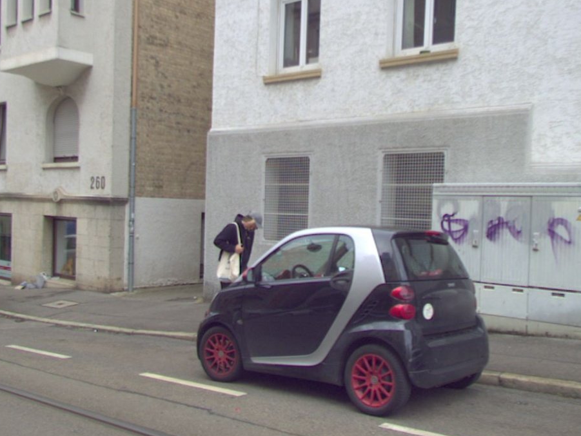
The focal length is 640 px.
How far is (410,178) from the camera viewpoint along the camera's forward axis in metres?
9.57

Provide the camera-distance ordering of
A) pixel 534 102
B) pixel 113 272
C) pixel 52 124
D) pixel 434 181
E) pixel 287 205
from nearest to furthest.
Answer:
1. pixel 534 102
2. pixel 434 181
3. pixel 287 205
4. pixel 113 272
5. pixel 52 124

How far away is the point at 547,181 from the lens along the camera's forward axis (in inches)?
310

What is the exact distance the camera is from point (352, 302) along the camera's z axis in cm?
532

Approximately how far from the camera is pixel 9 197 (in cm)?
1720

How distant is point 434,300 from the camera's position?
522 cm

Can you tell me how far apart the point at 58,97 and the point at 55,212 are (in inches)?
108

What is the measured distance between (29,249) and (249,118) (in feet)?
27.2

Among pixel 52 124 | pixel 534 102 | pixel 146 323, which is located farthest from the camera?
pixel 52 124

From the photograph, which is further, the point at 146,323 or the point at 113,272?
the point at 113,272

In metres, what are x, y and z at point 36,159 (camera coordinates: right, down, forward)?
(-6.50, -1.45, 16.37)

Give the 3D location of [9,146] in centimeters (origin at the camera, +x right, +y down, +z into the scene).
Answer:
(-758, -186, 1729)

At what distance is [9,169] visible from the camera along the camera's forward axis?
17.3 m

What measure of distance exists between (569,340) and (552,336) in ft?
0.70

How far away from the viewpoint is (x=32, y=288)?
1617 centimetres

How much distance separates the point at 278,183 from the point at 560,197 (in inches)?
202

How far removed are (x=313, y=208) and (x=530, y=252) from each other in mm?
3784

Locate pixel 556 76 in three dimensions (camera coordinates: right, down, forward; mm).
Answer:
(3314, -1711, 8085)

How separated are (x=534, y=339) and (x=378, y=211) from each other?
3002 millimetres

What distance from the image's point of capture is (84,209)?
588 inches

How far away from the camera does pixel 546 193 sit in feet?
24.6

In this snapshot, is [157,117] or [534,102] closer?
[534,102]

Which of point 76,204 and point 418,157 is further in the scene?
point 76,204
